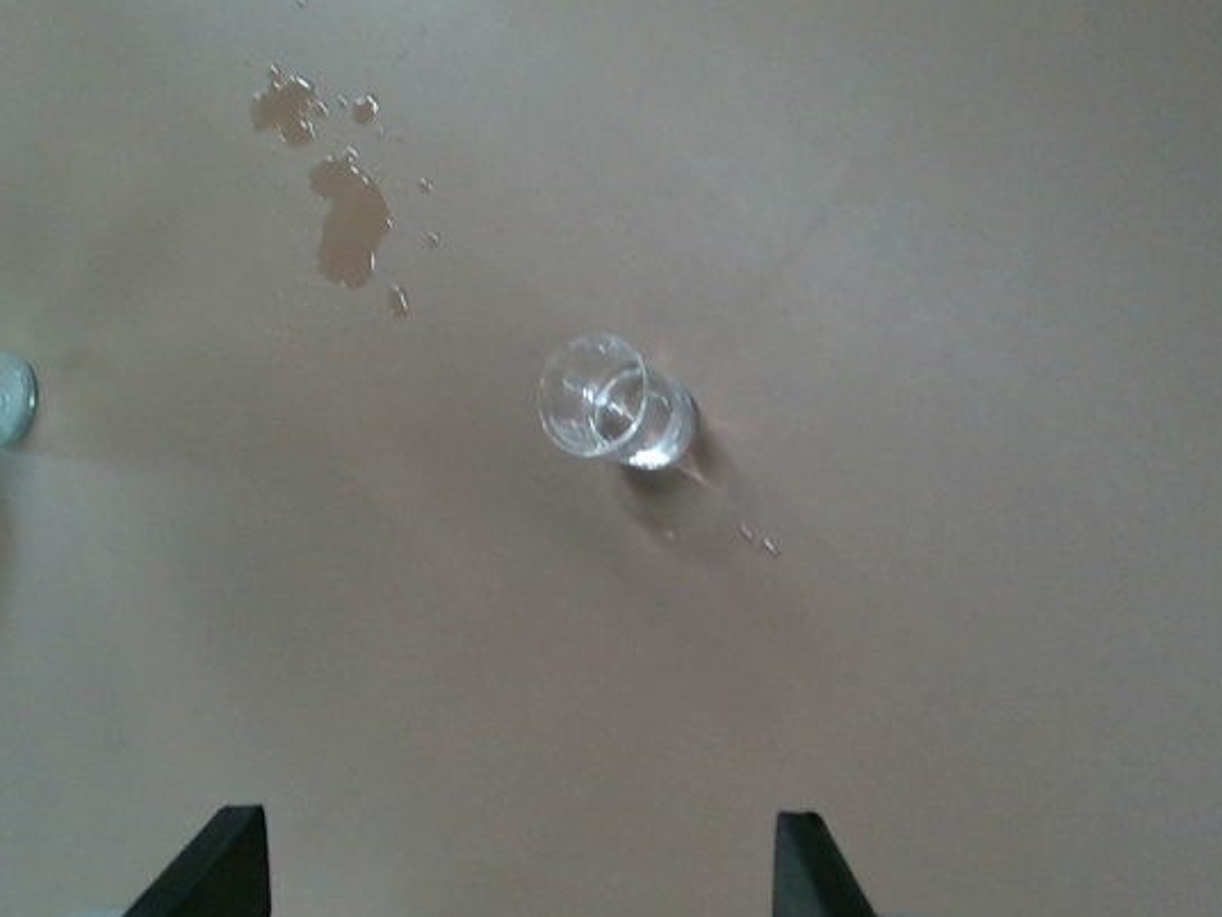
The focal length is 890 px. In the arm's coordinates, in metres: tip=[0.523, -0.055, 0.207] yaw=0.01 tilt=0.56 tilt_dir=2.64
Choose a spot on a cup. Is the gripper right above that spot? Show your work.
Cup: pixel (609, 404)
Going straight down, the gripper lands at: (814, 728)
Error right in the picture: about -0.085 m
Error up in the picture: about 0.142 m
Picture right, in the arm's axes = (cos(yaw), sin(yaw)) = (cos(0.01), sin(0.01)) = (1.000, 0.010)
Picture up, in the arm's axes = (-sin(yaw), cos(yaw)) = (-0.010, 1.000)
Move = error right * picture right + error up * picture up = -0.085 * (1.000, 0.010) + 0.142 * (-0.010, 1.000) = (-0.086, 0.141) m
New position = tip + move = (0.523, -0.055) + (-0.086, 0.141) = (0.437, 0.086) m
Length of the move = sqrt((-0.086)^2 + 0.141^2) = 0.165 m
Lined up (within 0.02 m)? 0.165 >= 0.02, so no
